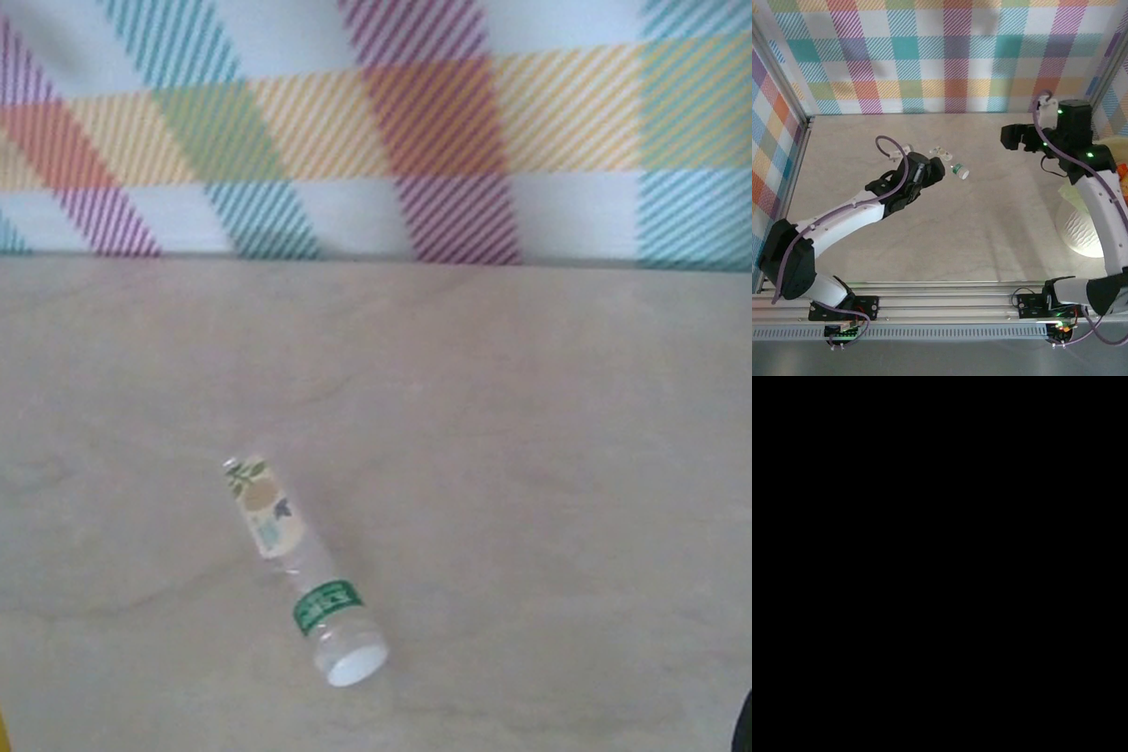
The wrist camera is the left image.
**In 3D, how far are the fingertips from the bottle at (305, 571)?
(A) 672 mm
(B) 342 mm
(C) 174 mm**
(B)

